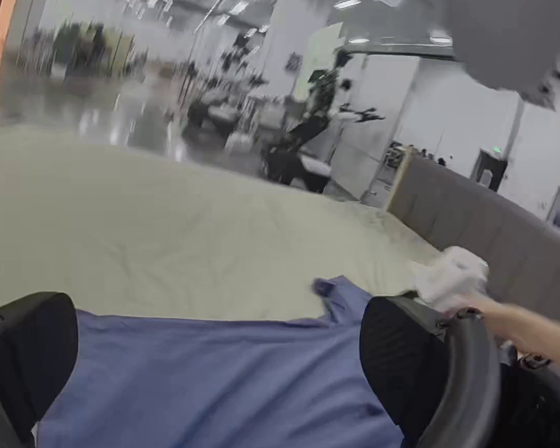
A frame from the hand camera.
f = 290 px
Give me the depth of point column 308, row 104.
2.888 m.
Estimate depth: point column 73, row 198.
0.521 m.
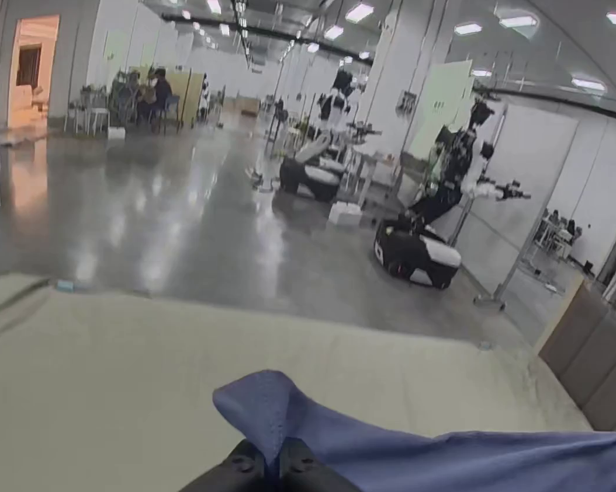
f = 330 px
Give me the depth of point column 141, row 391.
0.536 m.
Estimate depth: point column 132, row 133.
5.424 m.
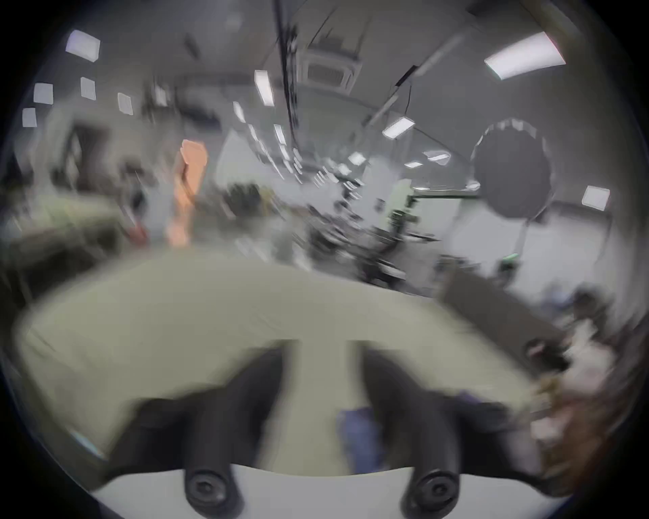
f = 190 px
Give me the depth of point column 387, row 256.
2.957 m.
Estimate depth: point column 420, row 269.
3.269 m.
